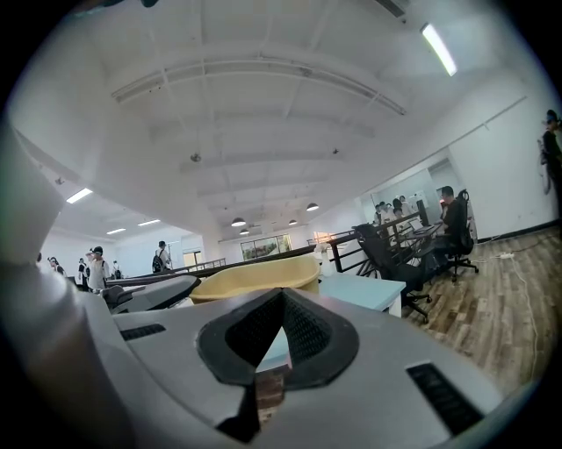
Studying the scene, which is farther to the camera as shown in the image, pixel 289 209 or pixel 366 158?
pixel 289 209

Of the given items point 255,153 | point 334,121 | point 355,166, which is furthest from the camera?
point 355,166

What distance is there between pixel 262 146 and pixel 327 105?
1.94 m

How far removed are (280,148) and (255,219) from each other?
397.6cm

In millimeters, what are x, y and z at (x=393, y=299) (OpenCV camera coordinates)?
(571, 399, 501)

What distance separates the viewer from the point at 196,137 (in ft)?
7.94

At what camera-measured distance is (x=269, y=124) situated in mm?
2661

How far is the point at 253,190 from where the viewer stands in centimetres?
529.6

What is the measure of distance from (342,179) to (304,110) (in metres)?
3.36

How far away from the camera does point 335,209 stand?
582.5cm

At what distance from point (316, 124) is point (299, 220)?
4.91m

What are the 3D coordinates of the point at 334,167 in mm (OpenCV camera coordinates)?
(2138, -2273, 5052)

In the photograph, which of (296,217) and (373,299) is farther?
(296,217)

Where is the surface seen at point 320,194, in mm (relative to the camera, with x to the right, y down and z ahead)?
(1918, -1411, 6532)

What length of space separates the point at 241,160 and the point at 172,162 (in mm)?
1980

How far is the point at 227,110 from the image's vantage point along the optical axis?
2057 millimetres

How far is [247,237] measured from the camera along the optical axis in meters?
6.62

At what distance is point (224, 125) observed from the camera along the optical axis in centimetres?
239.4

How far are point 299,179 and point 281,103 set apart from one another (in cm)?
339.6

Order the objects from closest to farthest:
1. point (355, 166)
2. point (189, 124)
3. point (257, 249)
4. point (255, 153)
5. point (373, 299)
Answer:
point (373, 299) → point (189, 124) → point (255, 153) → point (355, 166) → point (257, 249)

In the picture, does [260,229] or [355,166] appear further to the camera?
[260,229]

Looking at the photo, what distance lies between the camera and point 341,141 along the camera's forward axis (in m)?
3.65

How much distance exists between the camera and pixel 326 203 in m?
6.26
